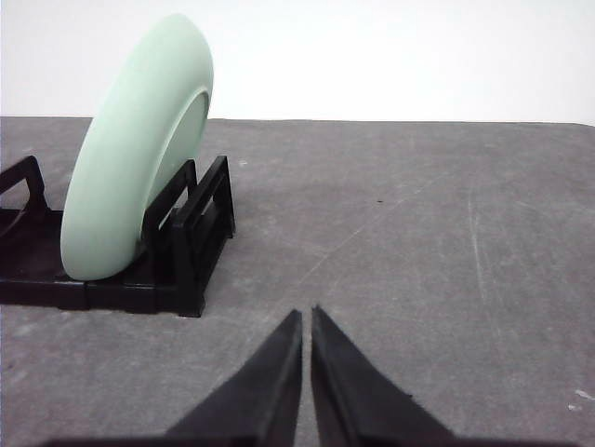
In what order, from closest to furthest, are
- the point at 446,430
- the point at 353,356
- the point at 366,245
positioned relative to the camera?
the point at 446,430
the point at 353,356
the point at 366,245

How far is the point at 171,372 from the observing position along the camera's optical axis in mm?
267

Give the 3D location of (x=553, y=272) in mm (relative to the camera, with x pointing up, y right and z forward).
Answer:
(-42, 206, 352)

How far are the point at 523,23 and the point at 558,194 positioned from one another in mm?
309

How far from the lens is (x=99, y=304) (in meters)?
0.315

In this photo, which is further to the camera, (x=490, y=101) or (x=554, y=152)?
(x=490, y=101)

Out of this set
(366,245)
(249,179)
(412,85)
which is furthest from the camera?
(412,85)

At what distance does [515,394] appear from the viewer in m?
0.251

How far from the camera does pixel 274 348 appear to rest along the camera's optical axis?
97mm

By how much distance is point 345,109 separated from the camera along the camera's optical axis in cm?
70.9

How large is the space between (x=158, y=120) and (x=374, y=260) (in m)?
0.212

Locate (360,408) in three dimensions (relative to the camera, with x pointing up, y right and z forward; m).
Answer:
(-0.032, 0.010, 0.074)

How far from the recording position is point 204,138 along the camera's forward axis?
64.3cm

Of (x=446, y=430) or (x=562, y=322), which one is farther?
(x=562, y=322)

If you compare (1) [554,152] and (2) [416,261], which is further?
(1) [554,152]

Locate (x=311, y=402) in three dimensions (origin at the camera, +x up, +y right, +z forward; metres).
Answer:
(-0.105, 0.004, 0.245)

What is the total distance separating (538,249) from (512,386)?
168 mm

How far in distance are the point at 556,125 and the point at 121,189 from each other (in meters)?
0.692

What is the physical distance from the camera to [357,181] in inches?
19.98

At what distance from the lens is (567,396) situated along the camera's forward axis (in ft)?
0.819

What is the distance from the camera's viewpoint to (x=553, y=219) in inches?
16.76

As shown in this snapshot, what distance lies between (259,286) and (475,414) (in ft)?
0.575

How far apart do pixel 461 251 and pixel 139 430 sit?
0.940ft
